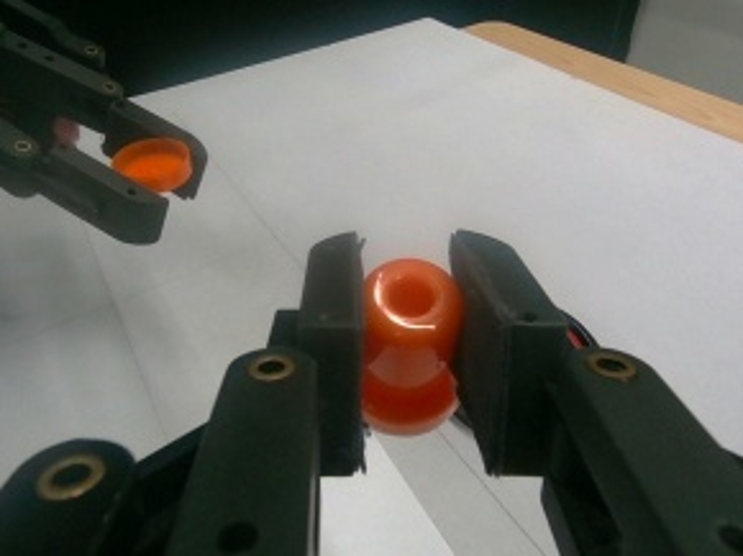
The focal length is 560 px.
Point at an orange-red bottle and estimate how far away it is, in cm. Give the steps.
Pixel: (413, 293)
Edge pixels: (413, 260), (413, 434)
Apparent size = 434 - 260 = 174 px
Real size: about 3.0 cm
Distance from the camera = focal length * real size / apparent size = 560 * 3.0 / 174 = 9.7 cm
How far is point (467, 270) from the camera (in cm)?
9.1
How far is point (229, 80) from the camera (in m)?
0.488
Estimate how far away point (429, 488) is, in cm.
20.0
